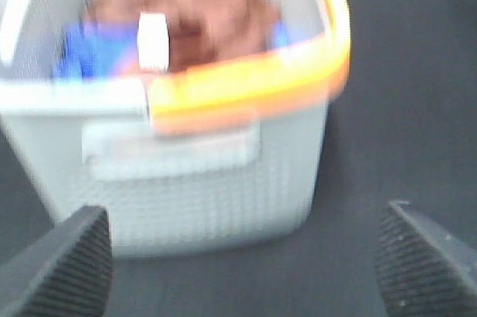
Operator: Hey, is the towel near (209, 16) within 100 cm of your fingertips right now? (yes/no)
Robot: Yes.
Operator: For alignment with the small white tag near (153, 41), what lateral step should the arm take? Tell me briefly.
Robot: Maybe 8.0 cm to the left.
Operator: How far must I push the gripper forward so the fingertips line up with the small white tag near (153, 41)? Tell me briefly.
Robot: The small white tag near (153, 41) is 36.1 cm ahead.
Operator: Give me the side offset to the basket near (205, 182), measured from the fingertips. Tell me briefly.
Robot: From here, 2.5 cm to the left.
